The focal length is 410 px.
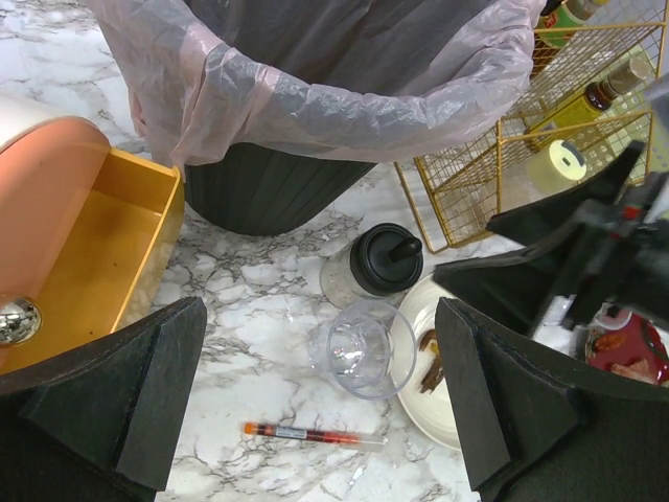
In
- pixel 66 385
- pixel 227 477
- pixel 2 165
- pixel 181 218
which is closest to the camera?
pixel 66 385

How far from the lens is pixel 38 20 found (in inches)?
16.11

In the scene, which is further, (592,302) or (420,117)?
(592,302)

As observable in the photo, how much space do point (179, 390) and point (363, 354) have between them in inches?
12.60

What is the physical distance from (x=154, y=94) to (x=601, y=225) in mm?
241

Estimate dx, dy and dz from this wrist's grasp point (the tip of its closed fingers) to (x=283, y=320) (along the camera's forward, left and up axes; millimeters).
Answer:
(270, 49, -47)

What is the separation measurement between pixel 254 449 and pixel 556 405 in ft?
1.199

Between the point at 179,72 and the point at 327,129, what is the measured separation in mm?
68

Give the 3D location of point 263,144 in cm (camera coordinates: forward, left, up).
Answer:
(21.5, 3.9, 5.8)

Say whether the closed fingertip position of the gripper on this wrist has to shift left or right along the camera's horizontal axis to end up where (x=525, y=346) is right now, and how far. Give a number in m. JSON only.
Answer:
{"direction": "right", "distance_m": 0.051}

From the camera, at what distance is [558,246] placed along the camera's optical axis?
21.5cm

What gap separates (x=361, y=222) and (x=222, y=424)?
258 millimetres

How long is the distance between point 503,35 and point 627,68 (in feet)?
0.960

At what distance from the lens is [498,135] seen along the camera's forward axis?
36.7cm

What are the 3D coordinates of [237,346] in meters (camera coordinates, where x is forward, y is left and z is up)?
(0.397, 0.097, -0.088)

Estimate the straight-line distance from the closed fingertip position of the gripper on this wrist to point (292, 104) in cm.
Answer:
8.6

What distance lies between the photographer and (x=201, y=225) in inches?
16.34

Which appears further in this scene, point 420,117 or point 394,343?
point 394,343

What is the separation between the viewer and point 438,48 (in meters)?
0.307

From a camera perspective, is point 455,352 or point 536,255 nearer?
point 455,352

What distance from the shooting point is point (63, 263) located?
277mm

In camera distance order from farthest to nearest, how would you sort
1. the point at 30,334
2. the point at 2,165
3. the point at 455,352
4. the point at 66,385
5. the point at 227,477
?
the point at 227,477, the point at 30,334, the point at 2,165, the point at 455,352, the point at 66,385

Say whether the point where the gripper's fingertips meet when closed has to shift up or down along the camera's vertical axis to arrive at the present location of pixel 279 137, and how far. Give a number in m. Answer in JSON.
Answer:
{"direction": "up", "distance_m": 0.076}

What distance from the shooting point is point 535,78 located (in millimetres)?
472

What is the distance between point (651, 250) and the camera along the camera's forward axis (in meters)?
0.225

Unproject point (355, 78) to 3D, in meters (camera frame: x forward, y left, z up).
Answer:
(0.403, -0.018, 0.175)

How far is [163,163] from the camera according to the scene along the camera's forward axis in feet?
0.896
